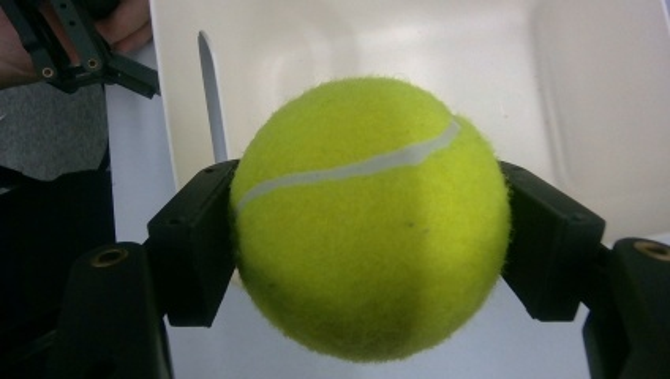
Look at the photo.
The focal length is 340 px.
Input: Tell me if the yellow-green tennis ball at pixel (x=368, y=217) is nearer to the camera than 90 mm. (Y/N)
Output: Y
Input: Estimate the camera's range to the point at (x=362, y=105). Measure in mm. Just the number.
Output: 74
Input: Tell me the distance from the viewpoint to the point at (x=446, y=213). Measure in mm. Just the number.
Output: 67
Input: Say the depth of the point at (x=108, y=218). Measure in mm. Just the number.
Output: 393
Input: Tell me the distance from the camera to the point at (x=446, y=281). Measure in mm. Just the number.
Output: 67
